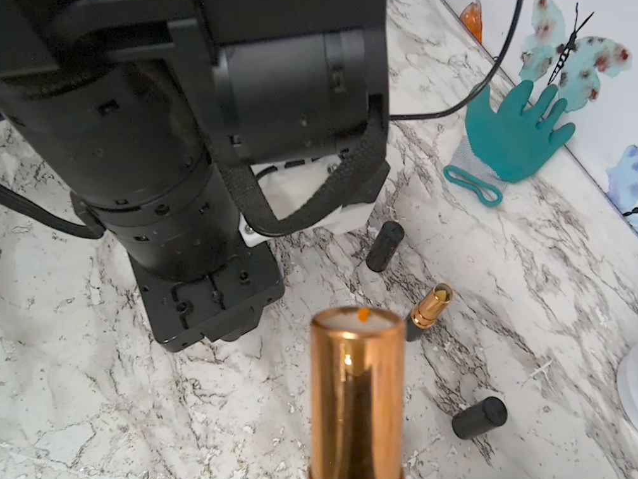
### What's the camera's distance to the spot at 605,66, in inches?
About 20.2 inches.

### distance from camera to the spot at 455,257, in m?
About 0.404 meters.

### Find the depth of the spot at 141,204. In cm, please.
About 15.6 centimeters.

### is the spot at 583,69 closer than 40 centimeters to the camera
No.

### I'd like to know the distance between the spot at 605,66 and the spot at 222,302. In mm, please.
About 544 millimeters.

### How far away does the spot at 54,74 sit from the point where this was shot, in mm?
About 114 millimeters.

